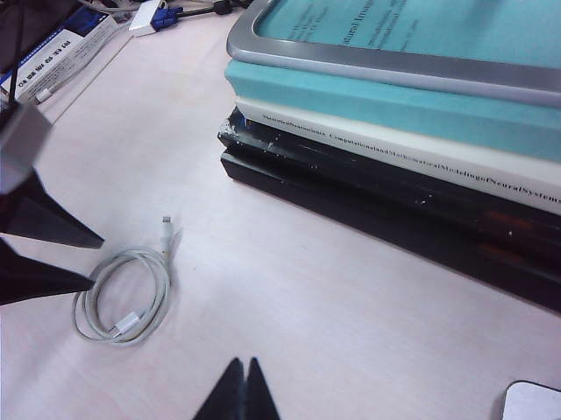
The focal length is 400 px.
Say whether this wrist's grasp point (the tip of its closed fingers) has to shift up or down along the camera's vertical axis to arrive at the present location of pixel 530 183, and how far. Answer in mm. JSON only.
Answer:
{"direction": "up", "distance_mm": 50}

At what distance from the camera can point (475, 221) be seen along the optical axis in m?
0.23

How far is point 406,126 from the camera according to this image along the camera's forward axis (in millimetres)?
238

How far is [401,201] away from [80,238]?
0.859 ft

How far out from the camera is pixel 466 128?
215mm

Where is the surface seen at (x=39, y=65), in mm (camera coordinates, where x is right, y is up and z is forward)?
(-371, 217, 602)

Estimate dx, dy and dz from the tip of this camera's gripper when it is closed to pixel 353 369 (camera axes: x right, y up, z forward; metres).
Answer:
(0.052, -0.064, 0.156)

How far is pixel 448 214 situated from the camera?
0.24 metres

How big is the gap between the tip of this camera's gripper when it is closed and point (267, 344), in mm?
192

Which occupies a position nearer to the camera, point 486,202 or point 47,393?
point 486,202

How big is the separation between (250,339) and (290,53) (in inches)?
7.90

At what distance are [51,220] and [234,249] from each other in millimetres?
148

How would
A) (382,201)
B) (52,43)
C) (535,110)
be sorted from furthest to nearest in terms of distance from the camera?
(52,43) → (382,201) → (535,110)

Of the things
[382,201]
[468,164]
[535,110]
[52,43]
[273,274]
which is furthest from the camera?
[52,43]

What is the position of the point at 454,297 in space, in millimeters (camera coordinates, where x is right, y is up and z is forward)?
(107, -57, 253)

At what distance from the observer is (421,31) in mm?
243

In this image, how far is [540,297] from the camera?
22.8 centimetres

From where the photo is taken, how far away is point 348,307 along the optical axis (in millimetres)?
273

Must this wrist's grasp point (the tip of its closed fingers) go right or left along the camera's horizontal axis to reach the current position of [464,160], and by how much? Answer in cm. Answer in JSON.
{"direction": "right", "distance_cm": 10.8}

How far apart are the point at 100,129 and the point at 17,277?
27.1cm

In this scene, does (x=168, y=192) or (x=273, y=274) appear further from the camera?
(x=168, y=192)

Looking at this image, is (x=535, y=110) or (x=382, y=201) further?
(x=382, y=201)

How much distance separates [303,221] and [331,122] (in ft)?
0.29

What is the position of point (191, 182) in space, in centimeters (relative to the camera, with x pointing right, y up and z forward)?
(-9.2, 2.6, 39.0)

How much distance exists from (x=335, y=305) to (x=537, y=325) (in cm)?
12.0

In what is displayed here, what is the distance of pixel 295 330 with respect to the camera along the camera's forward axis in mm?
277

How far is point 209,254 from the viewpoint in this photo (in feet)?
1.11
